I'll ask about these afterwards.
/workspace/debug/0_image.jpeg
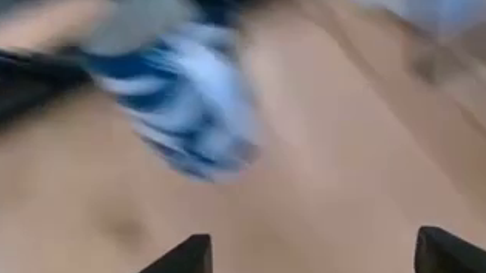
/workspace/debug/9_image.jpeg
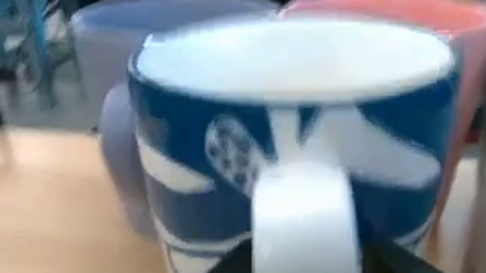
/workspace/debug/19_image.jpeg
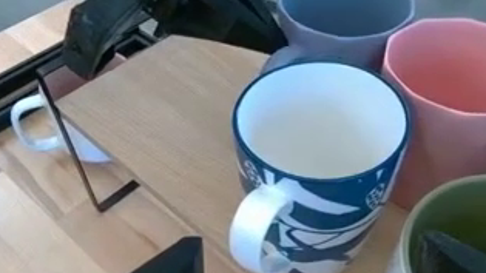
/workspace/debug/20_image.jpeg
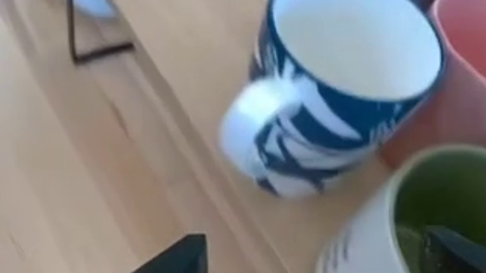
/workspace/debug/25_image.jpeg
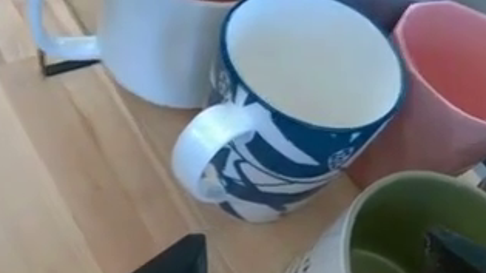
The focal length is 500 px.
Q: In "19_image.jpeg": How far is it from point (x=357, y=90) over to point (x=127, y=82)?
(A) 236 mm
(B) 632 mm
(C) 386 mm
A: (A) 236 mm
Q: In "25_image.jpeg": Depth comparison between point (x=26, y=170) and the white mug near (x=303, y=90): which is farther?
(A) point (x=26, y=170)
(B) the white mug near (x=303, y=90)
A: (A) point (x=26, y=170)
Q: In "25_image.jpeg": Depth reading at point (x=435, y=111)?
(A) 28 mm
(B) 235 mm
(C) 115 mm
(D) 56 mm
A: (B) 235 mm
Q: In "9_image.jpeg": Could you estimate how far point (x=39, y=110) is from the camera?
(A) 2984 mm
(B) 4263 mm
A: (A) 2984 mm
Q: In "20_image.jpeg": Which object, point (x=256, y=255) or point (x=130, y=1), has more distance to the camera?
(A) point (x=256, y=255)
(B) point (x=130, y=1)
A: (A) point (x=256, y=255)
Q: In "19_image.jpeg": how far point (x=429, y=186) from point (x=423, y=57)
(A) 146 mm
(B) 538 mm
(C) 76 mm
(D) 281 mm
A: (C) 76 mm
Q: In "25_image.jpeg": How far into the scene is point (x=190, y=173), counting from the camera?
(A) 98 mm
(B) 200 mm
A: (B) 200 mm
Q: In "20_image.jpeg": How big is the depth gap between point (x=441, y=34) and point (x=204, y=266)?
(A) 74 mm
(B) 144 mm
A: (B) 144 mm
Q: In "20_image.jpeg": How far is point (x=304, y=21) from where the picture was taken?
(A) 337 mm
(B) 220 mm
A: (B) 220 mm
